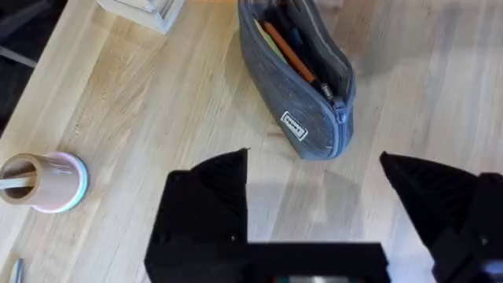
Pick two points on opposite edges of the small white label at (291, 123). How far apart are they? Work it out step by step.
Actual span ~ 3.9 cm
Edge pixels: (282, 115), (305, 137)
Span in the image = sqrt((305 - 282)**2 + (137 - 115)**2) = 32 px
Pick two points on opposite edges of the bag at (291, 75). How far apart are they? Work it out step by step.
Actual span ~ 11.0 cm
Edge pixels: (261, 94), (337, 48)
Span in the image = sqrt((337 - 261)**2 + (94 - 48)**2) = 89 px
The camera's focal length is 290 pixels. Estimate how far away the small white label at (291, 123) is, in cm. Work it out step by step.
Depth = focal length * actual span / span in the image = 290 * 3.9 / 32 = 35.3 cm
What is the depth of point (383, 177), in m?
0.37
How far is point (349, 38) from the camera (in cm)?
40.8
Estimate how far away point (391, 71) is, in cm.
39.5
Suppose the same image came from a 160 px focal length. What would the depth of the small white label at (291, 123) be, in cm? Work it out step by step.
Depth = focal length * actual span / span in the image = 160 * 3.9 / 32 = 19.5 cm
